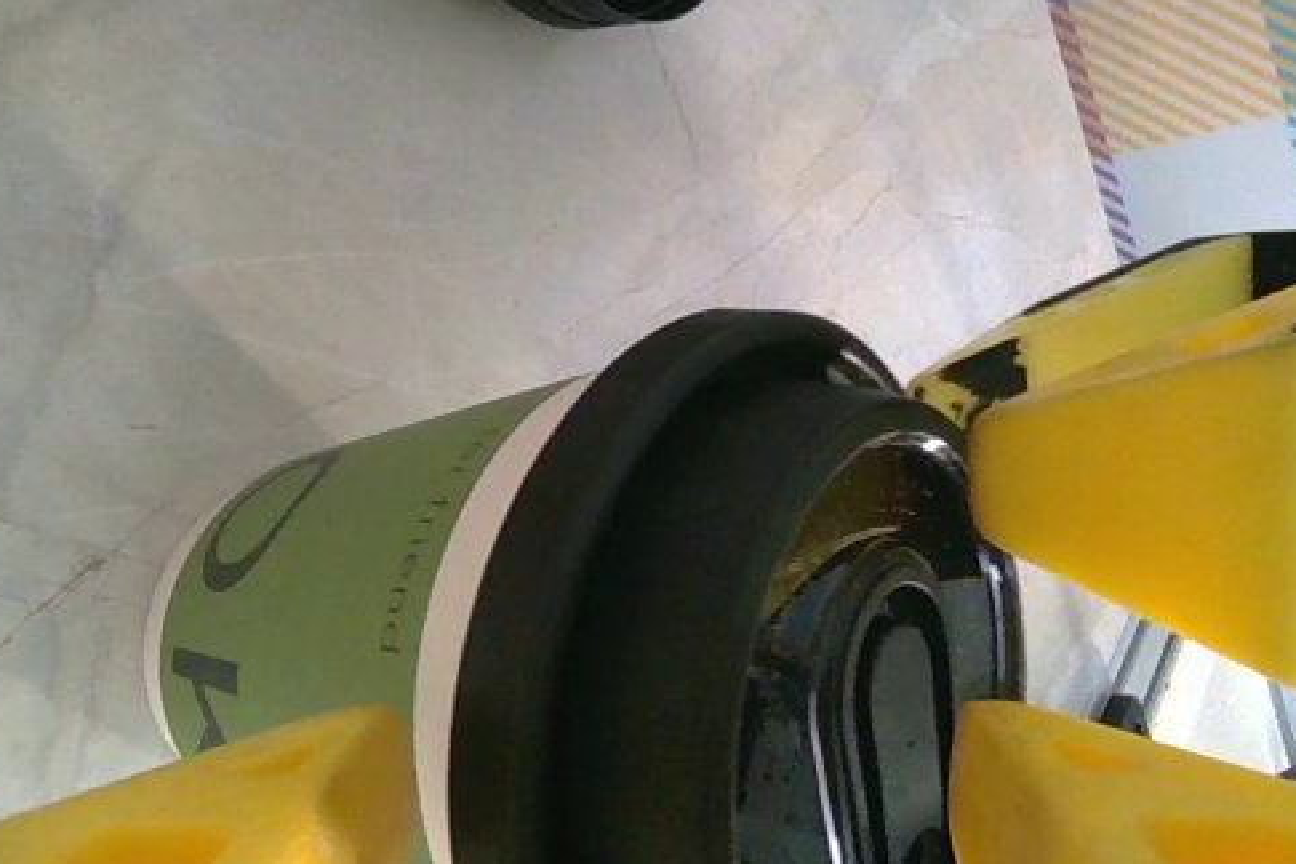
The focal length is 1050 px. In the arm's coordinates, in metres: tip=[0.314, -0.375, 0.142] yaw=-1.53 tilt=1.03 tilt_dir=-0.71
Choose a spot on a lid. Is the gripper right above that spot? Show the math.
Lid: pixel (686, 654)
Where the gripper would land: (220, 701)
Offset right in the picture ≈ -0.005 m (as if seen from straight overhead; perspective puts the point's pixel right of the landing spot)
Offset up in the picture ≈ 0.009 m
Picture right, in the arm's axes = (cos(yaw), sin(yaw)) = (cos(-1.53), sin(-1.53)) = (0.041, -0.999)
Picture up, in the arm's axes = (-sin(yaw), cos(yaw)) = (0.999, 0.041)
Move = offset right · picture right + offset up · picture up = -0.005 · (0.041, -0.999) + 0.009 · (0.999, 0.041) = (0.009, 0.005) m
Target = tip + move = (0.314, -0.375) + (0.009, 0.005) = (0.323, -0.370) m
Distance to move = √(0.009² + 0.005²) = 0.010 m
Lined up (within 0.02 m)? 0.010 < 0.02, so yes
